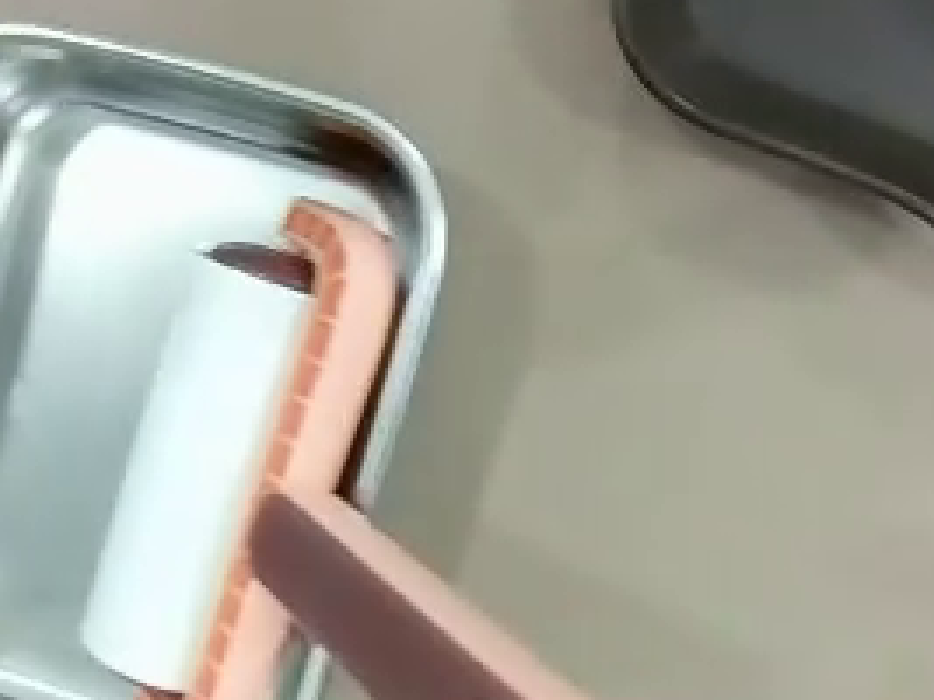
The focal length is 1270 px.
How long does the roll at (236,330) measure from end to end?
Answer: About 10.6 cm.
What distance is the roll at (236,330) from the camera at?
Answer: Depth: 27.6 cm.
